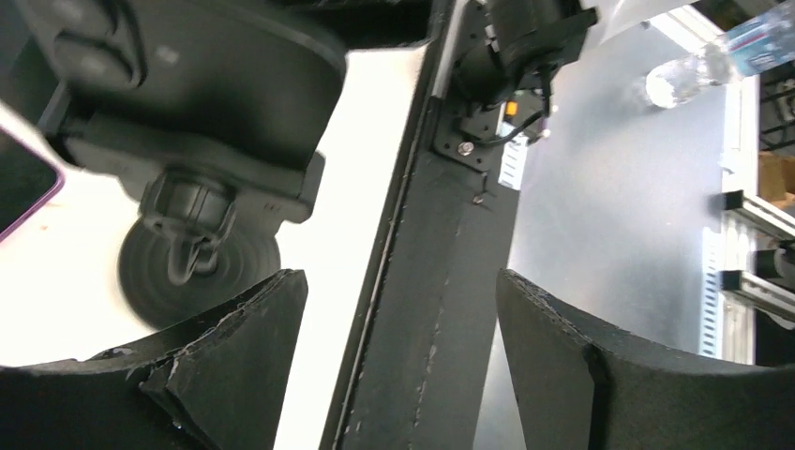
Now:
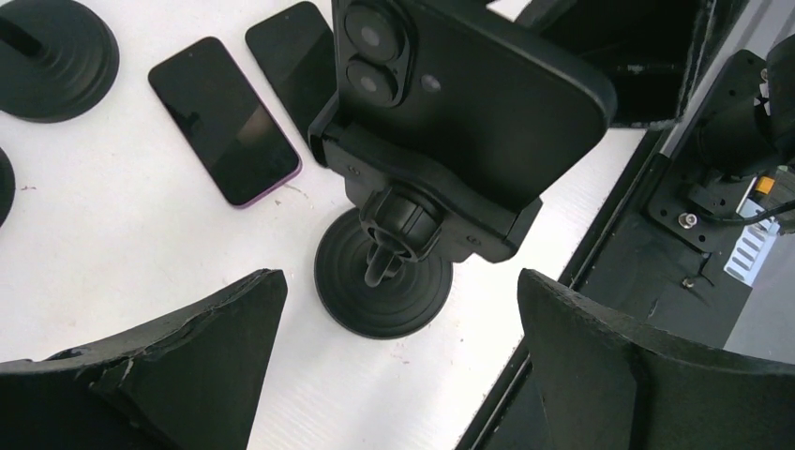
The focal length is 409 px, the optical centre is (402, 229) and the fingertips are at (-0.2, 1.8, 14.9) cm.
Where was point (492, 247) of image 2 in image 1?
[291, 208]
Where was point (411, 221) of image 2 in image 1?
[197, 204]
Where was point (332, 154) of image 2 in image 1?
[84, 152]
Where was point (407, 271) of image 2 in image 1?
[231, 259]
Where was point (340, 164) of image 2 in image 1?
[100, 162]
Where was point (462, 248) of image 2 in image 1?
[270, 220]
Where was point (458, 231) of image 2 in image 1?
[254, 202]
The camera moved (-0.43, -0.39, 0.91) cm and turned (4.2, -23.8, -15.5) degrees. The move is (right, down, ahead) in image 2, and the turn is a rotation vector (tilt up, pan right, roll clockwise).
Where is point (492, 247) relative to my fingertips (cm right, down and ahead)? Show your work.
Same point in image 1: (291, 208)
Lens distortion: small, but the point shifts too little to triangulate reliably
Depth by eye: about 13.1 cm
Right of the camera = (x - centre x) * depth / focal length = (492 - 402) * 13.1 / 409 = 2.9 cm
Down from the camera = (y - centre y) * depth / focal length = (247 - 229) * 13.1 / 409 = 0.6 cm
Offset = (right, down, depth) - fingertips = (2.9, 0.6, 13.1) - (-0.2, 1.8, 14.9) = (3.1, -1.2, -1.8) cm
Would the fingertips close on that exact spot? no
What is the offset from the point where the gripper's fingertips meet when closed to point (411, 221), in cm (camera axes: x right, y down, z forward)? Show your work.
Same point in image 1: (197, 204)
Lens distortion: too large to triangulate
Depth by eye: about 12.5 cm
Right of the camera = (x - centre x) * depth / focal length = (411 - 402) * 12.5 / 409 = 0.3 cm
Down from the camera = (y - centre y) * depth / focal length = (221 - 229) * 12.5 / 409 = -0.2 cm
Offset = (right, down, depth) - fingertips = (0.3, -0.2, 12.5) - (-0.2, 1.8, 14.9) = (0.5, -2.0, -2.4) cm
Would the fingertips close on that exact spot? no
